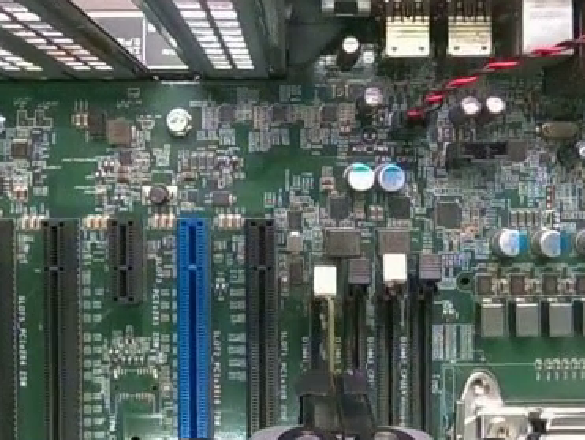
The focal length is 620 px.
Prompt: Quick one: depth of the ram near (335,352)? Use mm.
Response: 190 mm

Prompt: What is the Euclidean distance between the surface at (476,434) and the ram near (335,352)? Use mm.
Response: 50 mm

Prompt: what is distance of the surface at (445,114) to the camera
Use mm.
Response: 190 mm

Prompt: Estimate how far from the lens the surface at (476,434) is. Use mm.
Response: 191 mm

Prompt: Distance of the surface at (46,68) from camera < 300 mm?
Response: yes

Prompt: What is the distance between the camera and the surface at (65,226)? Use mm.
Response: 189 mm

